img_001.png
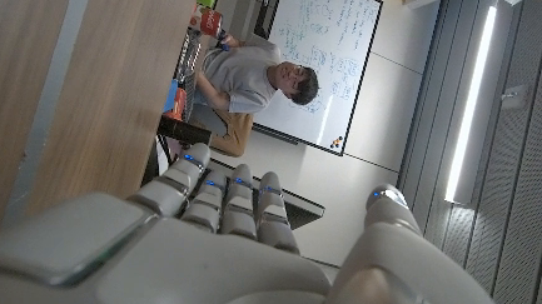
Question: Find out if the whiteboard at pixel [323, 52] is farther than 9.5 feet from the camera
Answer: no

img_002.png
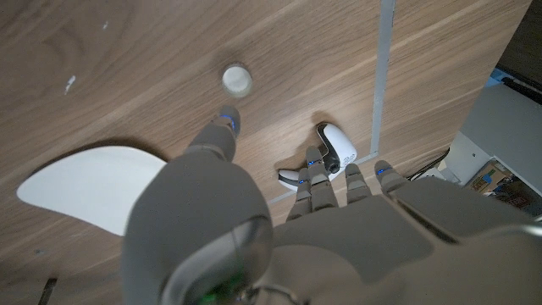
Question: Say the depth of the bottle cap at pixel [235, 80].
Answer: 0.8 feet

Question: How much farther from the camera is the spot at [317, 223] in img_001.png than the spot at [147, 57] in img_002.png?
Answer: 6.5 feet

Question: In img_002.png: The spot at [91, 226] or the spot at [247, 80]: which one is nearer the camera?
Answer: the spot at [247, 80]

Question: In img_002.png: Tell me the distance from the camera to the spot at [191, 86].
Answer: 0.8 feet

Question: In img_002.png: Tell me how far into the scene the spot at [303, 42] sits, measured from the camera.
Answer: 0.8 feet

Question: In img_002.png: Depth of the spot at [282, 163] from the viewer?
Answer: 1.4 feet

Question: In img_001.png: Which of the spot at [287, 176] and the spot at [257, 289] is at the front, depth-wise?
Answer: the spot at [257, 289]

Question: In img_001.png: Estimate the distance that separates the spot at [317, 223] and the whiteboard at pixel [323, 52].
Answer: 4.0 feet

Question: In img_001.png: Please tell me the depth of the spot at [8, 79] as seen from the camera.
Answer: 0.6 feet

